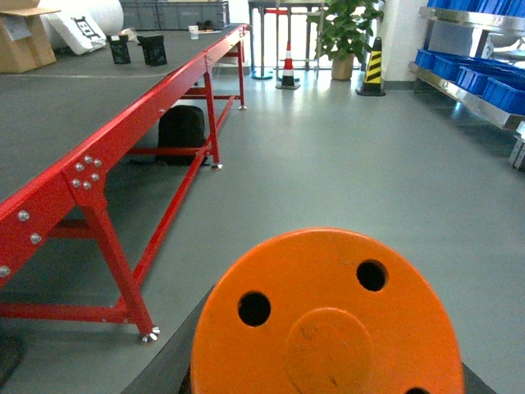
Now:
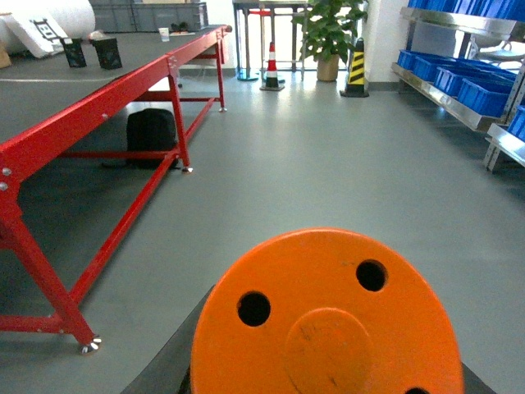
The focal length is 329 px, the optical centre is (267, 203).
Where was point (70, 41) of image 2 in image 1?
[117, 38]
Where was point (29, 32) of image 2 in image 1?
[71, 29]
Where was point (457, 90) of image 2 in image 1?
[481, 89]
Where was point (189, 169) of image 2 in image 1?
[219, 165]
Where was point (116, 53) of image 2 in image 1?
[162, 50]
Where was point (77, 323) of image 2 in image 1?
[140, 313]
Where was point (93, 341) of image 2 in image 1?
[152, 332]
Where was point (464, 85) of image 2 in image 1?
[490, 84]
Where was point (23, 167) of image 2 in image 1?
[107, 160]
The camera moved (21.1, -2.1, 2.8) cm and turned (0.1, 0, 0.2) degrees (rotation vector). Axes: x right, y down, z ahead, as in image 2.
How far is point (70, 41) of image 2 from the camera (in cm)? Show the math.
Same point in image 1: (117, 38)
Lens distortion: small
Corrected for the turn = (117, 38) rotated by (-0.1, 0, -0.2) degrees = (117, 39)
Disparity in x = 117 - 70 = 47 px
Pixels from centre = 117 - 267 = -150 px
Depth = (focal length * move right - pixels from centre * move ahead) / disparity = (329 * 21.1 - (-150) * 2.8) / 47 = (6941.9 - (-420)) / 47 = 7361.9 / 47 = 156.6 cm
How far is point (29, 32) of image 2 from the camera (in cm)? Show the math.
Same point in image 1: (71, 29)
Lens distortion: small
Corrected for the turn = (71, 29) rotated by (-0.1, 0, -0.2) degrees = (71, 30)
Disparity in x = 71 - 29 = 42 px
Pixels from centre = 71 - 267 = -196 px
Depth = (focal length * move right - pixels from centre * move ahead) / disparity = (329 * 21.1 - (-196) * 2.8) / 42 = (6941.9 - (-548.8)) / 42 = 7490.7 / 42 = 178.3 cm
